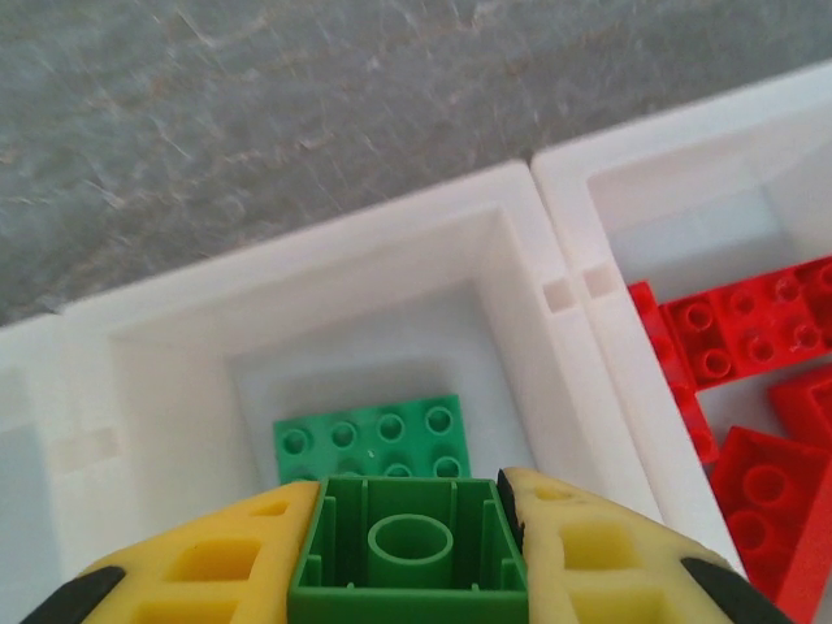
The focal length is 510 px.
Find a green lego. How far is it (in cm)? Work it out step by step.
Pixel: (414, 438)
Edge pixels: (277, 462), (465, 435)
Size in pixels = √((465 - 277)² + (462 - 435)²) = 190 px
Actual size ≈ 6.2 cm
Distance from the camera = focal length × actual size / size in pixels = 510 × 6.2 / 190 = 16.6 cm
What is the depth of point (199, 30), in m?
0.223
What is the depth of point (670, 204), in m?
0.176
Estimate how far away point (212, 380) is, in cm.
17.3
